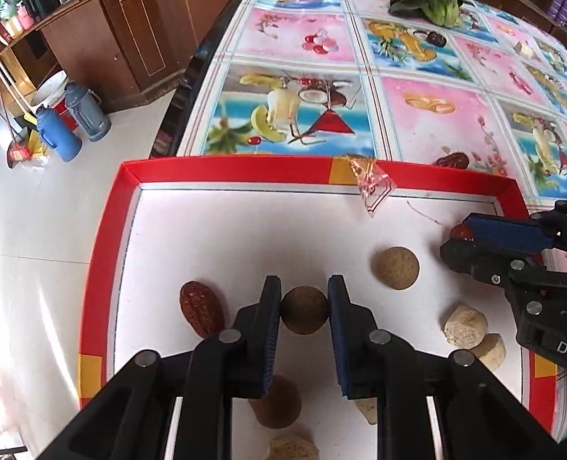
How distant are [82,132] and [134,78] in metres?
0.46

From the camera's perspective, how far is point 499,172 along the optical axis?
18.2 cm

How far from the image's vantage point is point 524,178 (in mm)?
179

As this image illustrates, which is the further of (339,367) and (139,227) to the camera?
(139,227)

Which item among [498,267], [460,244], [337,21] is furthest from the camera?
[337,21]

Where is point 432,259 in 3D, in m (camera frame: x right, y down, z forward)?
(0.087, 0.018, 0.146)

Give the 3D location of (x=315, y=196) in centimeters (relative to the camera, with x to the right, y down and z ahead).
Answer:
(1.9, -2.0, 16.4)

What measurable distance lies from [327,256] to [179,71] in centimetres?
152.4

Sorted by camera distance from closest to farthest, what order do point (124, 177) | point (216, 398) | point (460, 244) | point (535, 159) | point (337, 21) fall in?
point (216, 398)
point (460, 244)
point (124, 177)
point (535, 159)
point (337, 21)

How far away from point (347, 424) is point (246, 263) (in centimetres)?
10.2

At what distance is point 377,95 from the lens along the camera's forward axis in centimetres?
21.5

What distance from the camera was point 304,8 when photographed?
0.957ft

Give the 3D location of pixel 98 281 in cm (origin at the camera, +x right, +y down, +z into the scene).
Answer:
(-10.0, 2.9, 12.5)

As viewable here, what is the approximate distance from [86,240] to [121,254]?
113.6 centimetres

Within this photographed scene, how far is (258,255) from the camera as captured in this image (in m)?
0.15

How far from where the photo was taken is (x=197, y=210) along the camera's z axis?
0.16 metres

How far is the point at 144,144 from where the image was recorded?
3.807 feet

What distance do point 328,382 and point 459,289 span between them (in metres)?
0.09

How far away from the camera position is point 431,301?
0.14 metres

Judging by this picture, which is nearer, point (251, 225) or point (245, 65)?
point (251, 225)

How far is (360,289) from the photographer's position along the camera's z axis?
0.463ft

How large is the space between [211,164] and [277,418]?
132 millimetres

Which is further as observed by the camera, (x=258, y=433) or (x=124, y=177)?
(x=124, y=177)
